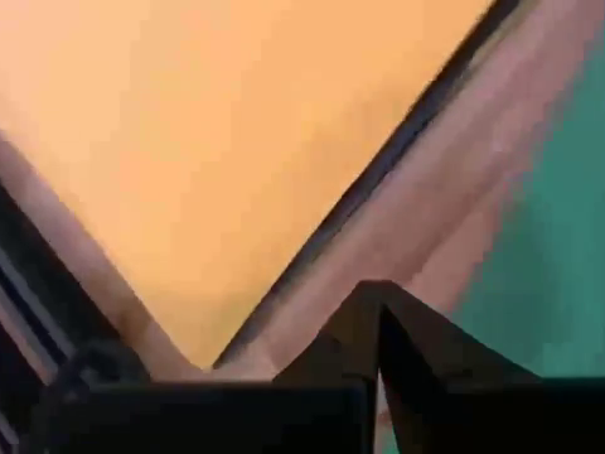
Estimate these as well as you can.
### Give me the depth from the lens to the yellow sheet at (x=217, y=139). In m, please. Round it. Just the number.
0.16

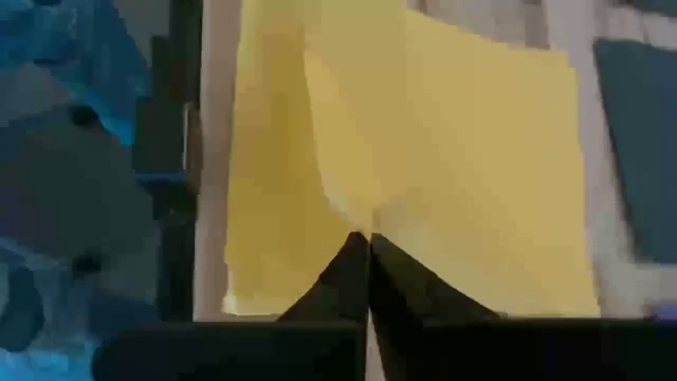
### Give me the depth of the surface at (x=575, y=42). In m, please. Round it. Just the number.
0.35

